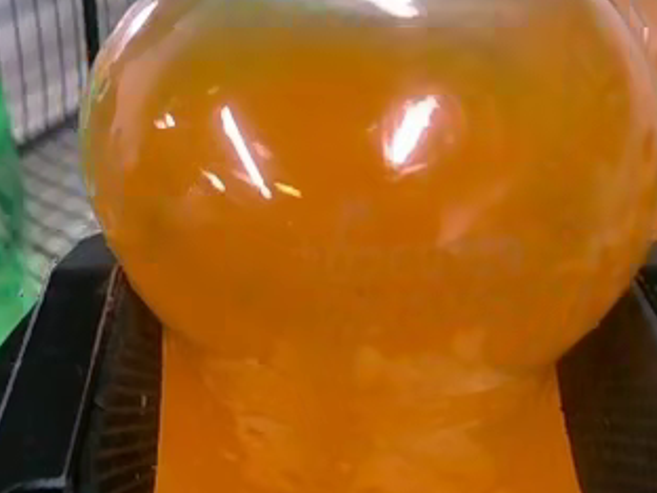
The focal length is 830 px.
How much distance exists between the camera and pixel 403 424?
8.0 cm

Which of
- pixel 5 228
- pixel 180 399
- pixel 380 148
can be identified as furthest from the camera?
pixel 5 228

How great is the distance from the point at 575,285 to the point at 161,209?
3.5cm

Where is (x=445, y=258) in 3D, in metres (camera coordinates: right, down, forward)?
(0.009, 0.001, 0.066)

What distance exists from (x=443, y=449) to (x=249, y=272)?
0.097 ft

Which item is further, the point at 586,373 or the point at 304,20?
the point at 586,373

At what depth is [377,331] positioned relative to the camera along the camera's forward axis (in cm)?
7.1

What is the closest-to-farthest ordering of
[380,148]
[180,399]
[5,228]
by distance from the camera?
1. [380,148]
2. [180,399]
3. [5,228]

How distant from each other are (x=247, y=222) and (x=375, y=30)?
0.059 ft

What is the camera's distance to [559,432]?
0.309ft

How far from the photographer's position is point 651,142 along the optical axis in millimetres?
75

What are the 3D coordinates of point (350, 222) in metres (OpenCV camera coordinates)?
(0.002, -0.002, 0.065)

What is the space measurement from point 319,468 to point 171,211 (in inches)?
1.27

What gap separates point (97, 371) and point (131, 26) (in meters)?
0.032

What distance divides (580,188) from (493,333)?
1.4cm

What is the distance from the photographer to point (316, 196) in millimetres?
65

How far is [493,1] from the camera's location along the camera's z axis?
2.64 inches

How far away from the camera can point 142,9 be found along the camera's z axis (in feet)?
0.248

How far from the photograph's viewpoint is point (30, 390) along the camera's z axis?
6.6cm

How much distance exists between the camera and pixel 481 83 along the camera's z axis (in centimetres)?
6.6

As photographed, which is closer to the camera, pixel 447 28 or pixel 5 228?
pixel 447 28

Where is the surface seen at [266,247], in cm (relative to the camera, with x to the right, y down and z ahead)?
(-0.5, 0.0, 6.6)

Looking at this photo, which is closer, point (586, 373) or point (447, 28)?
point (447, 28)
